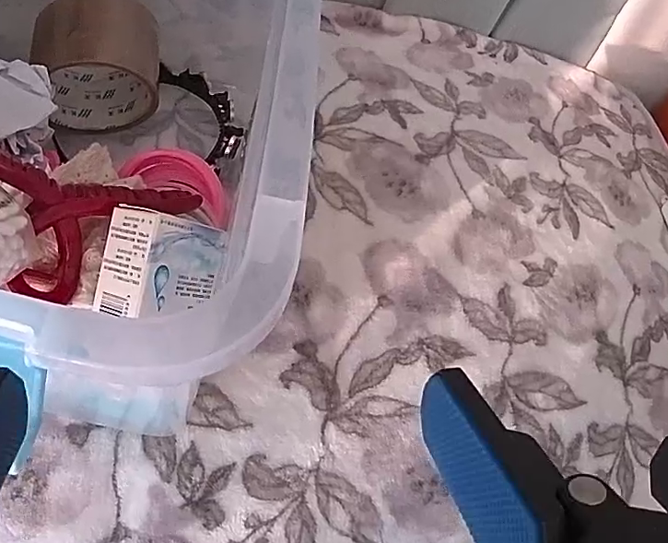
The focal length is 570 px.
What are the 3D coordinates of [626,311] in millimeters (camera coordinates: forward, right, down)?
(390, 224, 34)

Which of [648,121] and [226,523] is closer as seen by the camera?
[226,523]

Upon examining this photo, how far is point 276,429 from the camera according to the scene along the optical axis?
28.9 cm

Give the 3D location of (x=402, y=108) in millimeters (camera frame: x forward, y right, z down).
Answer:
(435, 57, -127)

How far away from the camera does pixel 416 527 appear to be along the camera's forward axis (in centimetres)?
28.0

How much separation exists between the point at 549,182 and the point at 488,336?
159 millimetres

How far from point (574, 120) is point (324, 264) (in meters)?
0.307

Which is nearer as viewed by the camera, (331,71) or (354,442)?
(354,442)

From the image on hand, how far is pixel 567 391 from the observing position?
0.341 m

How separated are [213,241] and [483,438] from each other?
6.61 inches

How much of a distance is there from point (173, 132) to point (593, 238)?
0.327 meters

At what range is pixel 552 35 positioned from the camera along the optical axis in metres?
0.479

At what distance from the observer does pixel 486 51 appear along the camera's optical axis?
503 millimetres

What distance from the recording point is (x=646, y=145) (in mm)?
505

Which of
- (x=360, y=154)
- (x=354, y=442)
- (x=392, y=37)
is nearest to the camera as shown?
(x=354, y=442)

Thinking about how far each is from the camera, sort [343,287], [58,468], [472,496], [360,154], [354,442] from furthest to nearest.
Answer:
1. [360,154]
2. [343,287]
3. [354,442]
4. [58,468]
5. [472,496]

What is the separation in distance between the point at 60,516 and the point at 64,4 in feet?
0.963

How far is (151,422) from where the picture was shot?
0.851 ft

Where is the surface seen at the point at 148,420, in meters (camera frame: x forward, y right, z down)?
(0.258, -0.087, 0.074)

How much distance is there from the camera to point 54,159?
10.52 inches

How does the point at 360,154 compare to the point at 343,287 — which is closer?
the point at 343,287

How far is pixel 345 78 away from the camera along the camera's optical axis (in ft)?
1.439

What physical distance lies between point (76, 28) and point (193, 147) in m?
0.113
